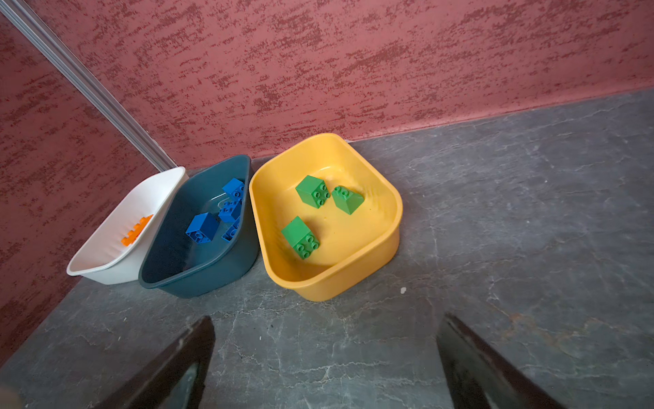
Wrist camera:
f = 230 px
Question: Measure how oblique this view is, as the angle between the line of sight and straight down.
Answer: About 47°

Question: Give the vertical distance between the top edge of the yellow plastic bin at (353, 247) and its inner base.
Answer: About 0.063 m

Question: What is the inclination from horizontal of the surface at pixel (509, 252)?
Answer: About 0°

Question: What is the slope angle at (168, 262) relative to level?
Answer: About 84°

